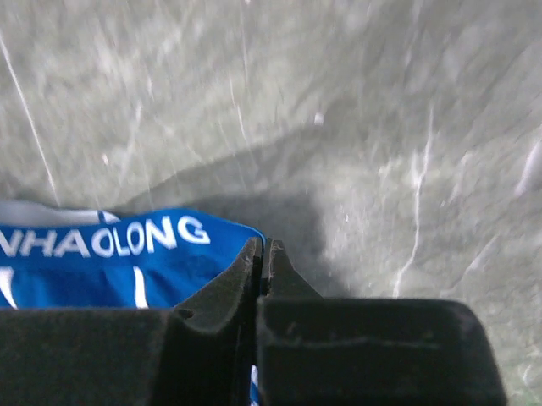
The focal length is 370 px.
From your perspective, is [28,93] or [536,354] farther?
[28,93]

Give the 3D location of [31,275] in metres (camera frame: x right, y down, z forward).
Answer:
(-0.148, 0.045, 0.230)

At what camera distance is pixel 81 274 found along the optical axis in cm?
23.1

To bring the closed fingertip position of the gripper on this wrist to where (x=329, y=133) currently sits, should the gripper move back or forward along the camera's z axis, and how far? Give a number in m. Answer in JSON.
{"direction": "forward", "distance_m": 0.031}

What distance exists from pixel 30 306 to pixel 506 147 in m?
0.276

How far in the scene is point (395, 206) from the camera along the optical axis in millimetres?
184

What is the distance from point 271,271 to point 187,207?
0.127 m

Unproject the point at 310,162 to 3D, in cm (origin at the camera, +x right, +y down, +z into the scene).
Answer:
(2.0, -2.1, 18.9)

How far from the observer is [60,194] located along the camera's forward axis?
0.820 ft

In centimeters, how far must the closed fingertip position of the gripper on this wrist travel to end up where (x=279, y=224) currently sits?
5.9

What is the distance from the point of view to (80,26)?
0.199 metres

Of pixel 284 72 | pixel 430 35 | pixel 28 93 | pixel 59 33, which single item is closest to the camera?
pixel 430 35

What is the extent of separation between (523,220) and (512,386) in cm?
10.4

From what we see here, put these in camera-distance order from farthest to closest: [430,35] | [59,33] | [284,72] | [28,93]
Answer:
1. [28,93]
2. [59,33]
3. [284,72]
4. [430,35]

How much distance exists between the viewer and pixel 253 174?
20.1cm

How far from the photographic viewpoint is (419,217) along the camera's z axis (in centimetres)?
18.2

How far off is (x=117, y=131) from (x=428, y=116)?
0.170m

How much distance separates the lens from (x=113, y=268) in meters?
0.227

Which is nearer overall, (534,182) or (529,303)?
(534,182)

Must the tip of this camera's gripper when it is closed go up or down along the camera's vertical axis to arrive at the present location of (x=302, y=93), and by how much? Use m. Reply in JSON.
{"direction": "up", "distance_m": 0.071}

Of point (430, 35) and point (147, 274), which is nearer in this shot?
point (430, 35)

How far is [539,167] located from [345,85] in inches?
3.69

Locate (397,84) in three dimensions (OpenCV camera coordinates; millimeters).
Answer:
(57, -53, 162)

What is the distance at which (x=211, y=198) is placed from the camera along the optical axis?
215 mm

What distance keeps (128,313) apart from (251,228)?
159 mm

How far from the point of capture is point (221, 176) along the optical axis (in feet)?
0.680

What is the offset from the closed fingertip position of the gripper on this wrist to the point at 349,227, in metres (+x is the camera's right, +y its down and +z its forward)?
(0.043, -0.005, 0.046)
